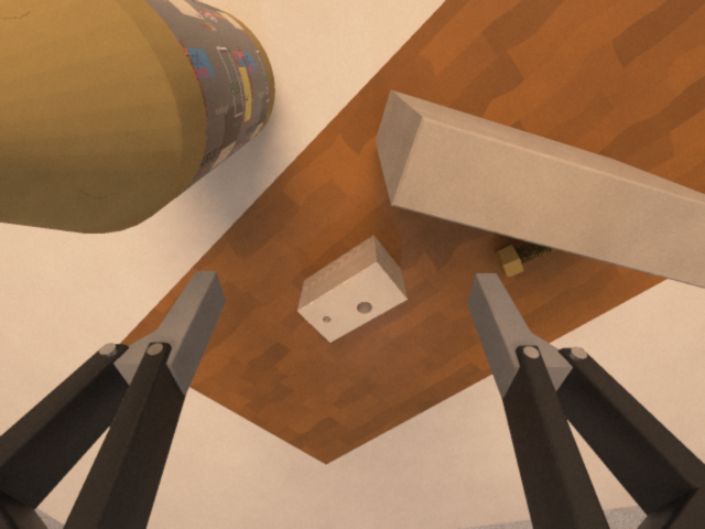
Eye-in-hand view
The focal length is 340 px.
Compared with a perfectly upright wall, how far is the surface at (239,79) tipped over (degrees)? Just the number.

0

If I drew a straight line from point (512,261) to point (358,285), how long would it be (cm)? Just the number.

10.1

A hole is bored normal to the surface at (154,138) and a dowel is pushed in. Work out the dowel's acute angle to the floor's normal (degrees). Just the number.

59

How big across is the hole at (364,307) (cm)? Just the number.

1.0

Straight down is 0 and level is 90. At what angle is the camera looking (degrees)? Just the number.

31

